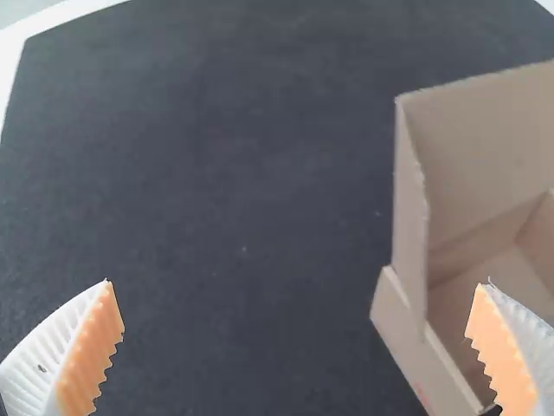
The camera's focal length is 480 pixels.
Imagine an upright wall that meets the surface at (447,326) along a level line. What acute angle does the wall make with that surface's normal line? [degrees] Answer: Around 0°
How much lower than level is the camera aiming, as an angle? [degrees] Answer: Around 52°
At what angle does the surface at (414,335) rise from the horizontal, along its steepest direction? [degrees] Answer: Around 87°
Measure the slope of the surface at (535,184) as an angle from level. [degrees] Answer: Around 78°
